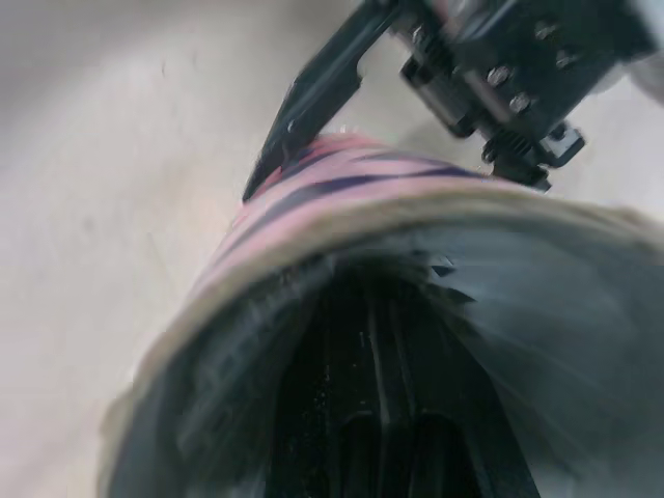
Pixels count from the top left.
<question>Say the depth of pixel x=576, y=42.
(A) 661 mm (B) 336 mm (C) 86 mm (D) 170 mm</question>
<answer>(C)</answer>
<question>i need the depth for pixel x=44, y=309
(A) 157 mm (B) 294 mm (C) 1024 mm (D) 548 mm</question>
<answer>(A)</answer>
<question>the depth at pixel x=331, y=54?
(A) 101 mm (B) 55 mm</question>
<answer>(A)</answer>
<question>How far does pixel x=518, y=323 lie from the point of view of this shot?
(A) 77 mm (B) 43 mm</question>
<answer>(A)</answer>
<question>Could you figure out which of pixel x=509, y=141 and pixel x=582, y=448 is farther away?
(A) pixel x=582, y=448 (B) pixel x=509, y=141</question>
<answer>(B)</answer>
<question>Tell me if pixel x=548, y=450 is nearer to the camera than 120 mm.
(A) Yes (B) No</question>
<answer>(A)</answer>
